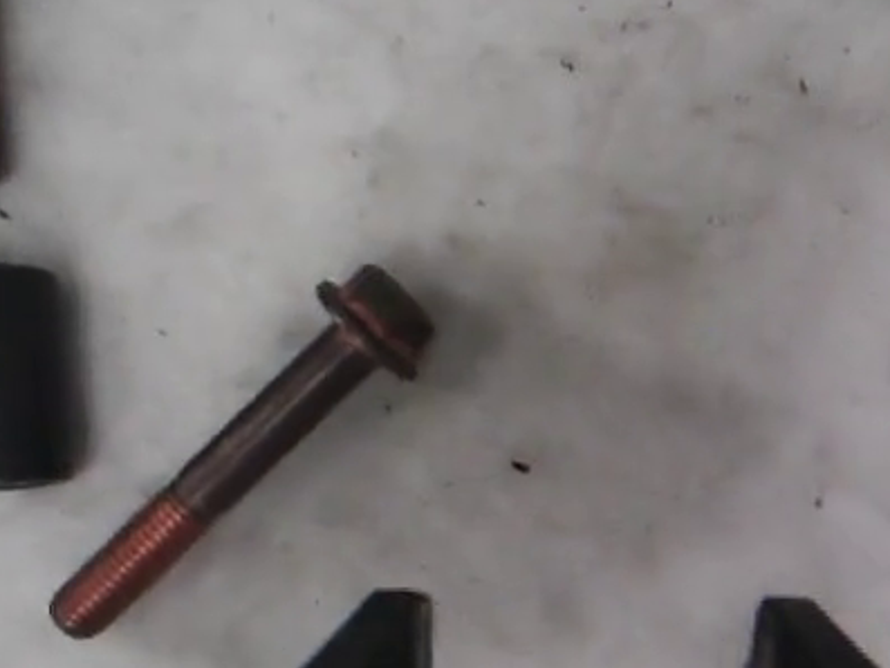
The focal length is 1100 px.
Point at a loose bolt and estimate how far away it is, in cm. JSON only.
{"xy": [254, 447], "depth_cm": 17.4}
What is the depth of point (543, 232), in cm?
18.8
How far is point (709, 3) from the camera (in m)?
0.192
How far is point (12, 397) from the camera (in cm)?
17.2
